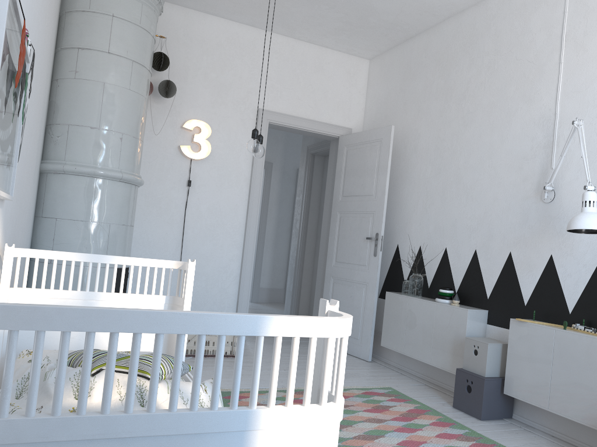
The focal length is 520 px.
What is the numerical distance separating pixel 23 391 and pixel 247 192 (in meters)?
3.54

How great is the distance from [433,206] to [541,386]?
1.69 m

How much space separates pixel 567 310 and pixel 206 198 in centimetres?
301

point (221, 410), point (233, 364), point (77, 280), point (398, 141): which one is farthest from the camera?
point (398, 141)

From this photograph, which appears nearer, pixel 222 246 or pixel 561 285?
pixel 561 285

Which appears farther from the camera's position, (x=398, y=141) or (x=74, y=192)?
(x=398, y=141)

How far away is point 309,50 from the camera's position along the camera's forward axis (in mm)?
5076

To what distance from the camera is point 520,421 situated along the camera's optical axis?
10.3 ft

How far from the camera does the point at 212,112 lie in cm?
468

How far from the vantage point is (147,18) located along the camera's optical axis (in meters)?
3.89

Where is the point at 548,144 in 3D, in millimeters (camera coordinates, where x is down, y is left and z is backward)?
(-523, -1563, -3227)

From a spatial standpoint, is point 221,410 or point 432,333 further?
point 432,333

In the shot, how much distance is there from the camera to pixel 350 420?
2.82 meters

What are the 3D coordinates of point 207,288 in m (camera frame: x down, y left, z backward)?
(0.56, 0.83, -4.68)

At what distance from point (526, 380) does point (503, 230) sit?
1000mm

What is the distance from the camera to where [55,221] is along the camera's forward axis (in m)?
3.60

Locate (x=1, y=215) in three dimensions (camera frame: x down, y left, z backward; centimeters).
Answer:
(-4, 101, -177)

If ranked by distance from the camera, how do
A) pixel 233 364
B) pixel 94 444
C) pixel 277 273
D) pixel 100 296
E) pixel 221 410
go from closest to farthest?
pixel 94 444, pixel 221 410, pixel 100 296, pixel 233 364, pixel 277 273

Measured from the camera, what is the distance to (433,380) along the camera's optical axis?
389cm

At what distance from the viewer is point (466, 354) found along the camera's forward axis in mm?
3315

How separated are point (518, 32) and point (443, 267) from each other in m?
1.75

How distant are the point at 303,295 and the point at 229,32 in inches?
122

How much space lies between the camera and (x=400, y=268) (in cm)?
448
